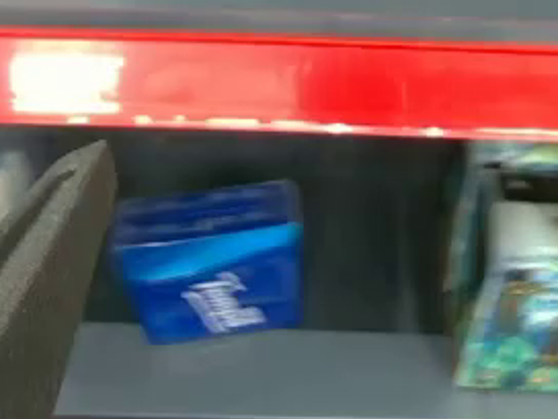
1. am i right that the spot at pixel <399, 263> is further from camera than the spot at pixel <429, 19>
A: No B: Yes
B
2. Who is nearer to the camera, the spot at pixel <9, 169> or the spot at pixel <37, 23>?
A: the spot at pixel <37, 23> B: the spot at pixel <9, 169>
A
3. Along the viewing direction, how far away is the spot at pixel <286, 31>?
A: 45 centimetres B: 27 centimetres
B
4. Is the spot at pixel <284, 167> or is the spot at pixel <503, 220> the farther one from the camera?
A: the spot at pixel <284, 167> B: the spot at pixel <503, 220>
A
